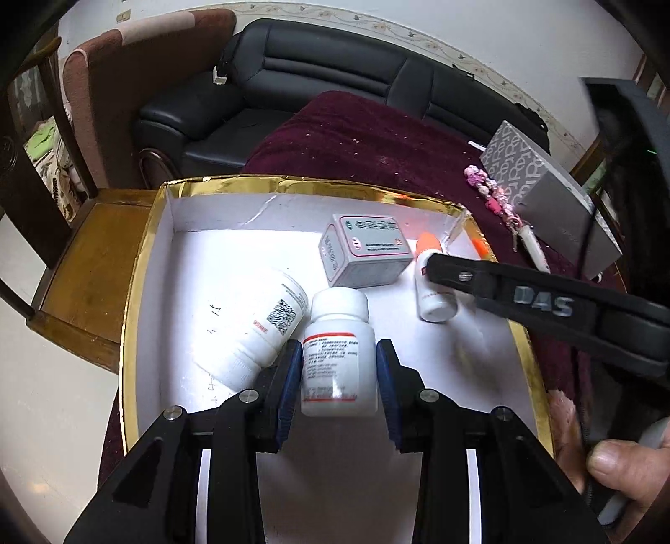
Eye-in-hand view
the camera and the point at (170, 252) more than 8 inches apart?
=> No.
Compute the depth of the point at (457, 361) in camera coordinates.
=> 6.3 inches.
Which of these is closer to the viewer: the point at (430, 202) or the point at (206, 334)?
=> The point at (206, 334).
